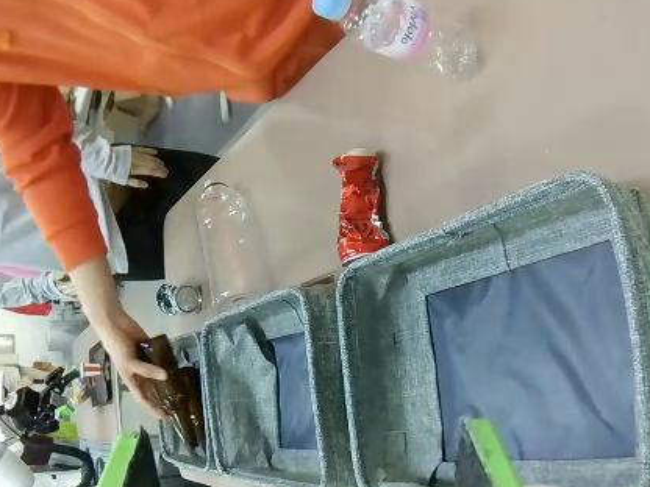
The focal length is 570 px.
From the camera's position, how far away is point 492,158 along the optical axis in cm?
49.5

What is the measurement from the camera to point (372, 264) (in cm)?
50.1

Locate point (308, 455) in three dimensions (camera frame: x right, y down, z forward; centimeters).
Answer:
(-1.9, 27.4, 69.3)

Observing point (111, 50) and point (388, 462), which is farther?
point (111, 50)

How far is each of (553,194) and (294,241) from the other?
1.530 ft

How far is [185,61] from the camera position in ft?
2.323

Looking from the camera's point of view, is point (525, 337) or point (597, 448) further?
point (525, 337)

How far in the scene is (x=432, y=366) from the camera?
1.715ft

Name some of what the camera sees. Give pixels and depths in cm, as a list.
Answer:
- red can (358,205): 60.5 cm

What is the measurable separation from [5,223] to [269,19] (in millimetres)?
743

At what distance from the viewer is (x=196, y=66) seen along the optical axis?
2.377 ft

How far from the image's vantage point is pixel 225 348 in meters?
0.802

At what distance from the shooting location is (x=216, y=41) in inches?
27.30

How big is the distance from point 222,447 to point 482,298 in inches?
19.36

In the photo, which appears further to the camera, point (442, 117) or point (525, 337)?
point (442, 117)

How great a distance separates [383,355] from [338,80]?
36.4 cm

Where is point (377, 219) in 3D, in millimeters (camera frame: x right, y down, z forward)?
(57, -27, 607)

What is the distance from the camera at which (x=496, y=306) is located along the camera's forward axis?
1.529 ft
